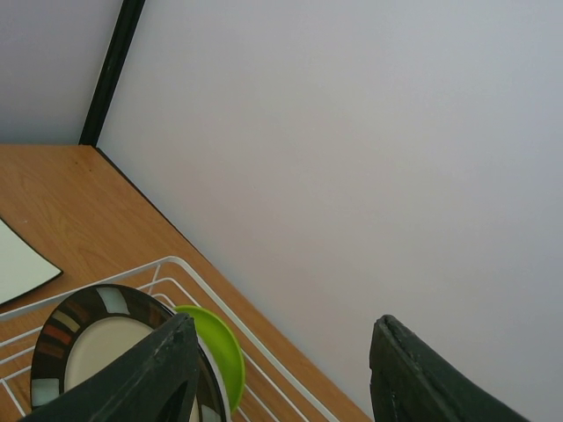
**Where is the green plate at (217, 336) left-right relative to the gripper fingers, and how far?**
8.2 centimeters to the left

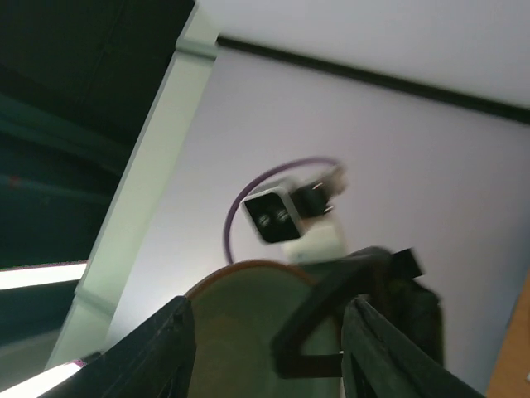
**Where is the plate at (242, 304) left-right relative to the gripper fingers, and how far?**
1.4 centimeters to the left

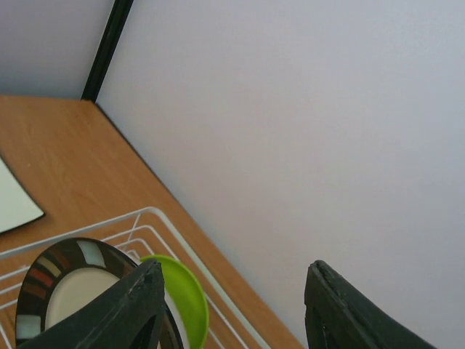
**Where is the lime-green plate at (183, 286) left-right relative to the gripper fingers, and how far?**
6.9 centimeters to the left

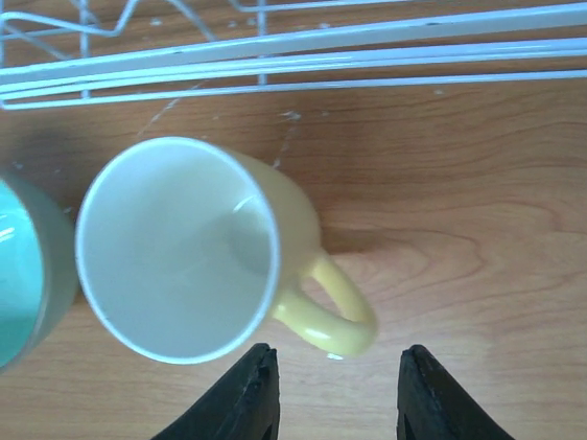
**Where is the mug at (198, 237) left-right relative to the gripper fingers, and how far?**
7.3 centimeters to the left

